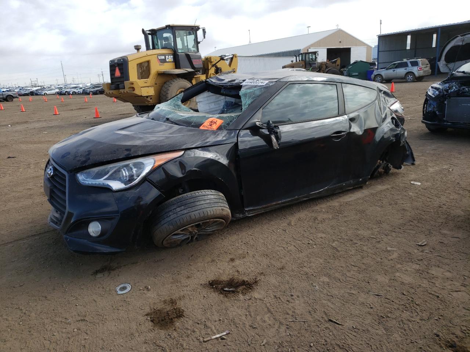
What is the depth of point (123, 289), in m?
2.656
